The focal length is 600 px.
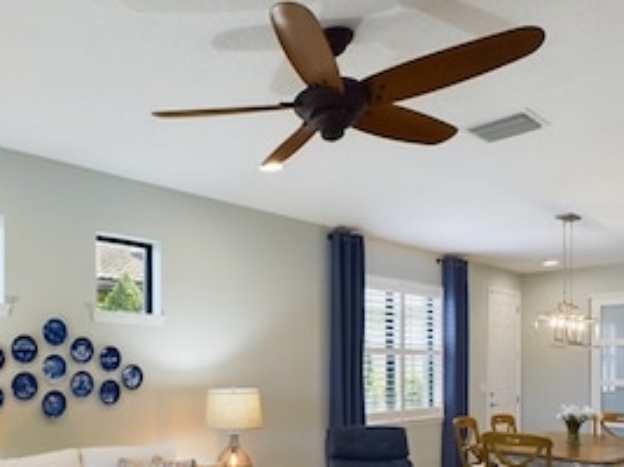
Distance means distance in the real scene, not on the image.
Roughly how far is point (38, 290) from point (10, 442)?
3.06 ft

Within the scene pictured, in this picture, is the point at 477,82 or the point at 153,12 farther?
the point at 477,82

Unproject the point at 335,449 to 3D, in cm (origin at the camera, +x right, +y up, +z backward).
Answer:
(14, -148, -406)

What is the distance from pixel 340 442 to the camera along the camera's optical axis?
13.3ft

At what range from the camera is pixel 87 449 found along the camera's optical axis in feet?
10.4

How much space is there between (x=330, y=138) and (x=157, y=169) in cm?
191

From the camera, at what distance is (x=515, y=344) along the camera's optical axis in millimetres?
8665

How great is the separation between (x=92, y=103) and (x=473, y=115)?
191cm

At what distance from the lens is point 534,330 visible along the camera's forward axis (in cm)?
882

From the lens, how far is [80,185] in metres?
3.79

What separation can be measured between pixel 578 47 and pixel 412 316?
4441 millimetres

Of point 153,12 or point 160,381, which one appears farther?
point 160,381

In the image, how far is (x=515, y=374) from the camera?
8578mm

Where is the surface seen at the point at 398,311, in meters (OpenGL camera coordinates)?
(0.85, -0.88, -6.79)

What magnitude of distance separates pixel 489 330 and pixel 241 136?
558cm

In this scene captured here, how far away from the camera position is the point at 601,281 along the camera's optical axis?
8.54m

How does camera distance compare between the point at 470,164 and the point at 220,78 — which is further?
the point at 470,164

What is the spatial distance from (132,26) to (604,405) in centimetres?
779

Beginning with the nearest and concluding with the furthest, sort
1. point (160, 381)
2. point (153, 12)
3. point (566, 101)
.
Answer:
point (153, 12)
point (566, 101)
point (160, 381)

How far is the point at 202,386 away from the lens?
4388mm

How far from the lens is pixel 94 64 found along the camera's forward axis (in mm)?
2593

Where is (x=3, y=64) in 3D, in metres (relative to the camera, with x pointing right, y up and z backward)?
(-1.33, 0.73, -2.52)

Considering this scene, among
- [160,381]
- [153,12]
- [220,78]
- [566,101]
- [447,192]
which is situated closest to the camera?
[153,12]
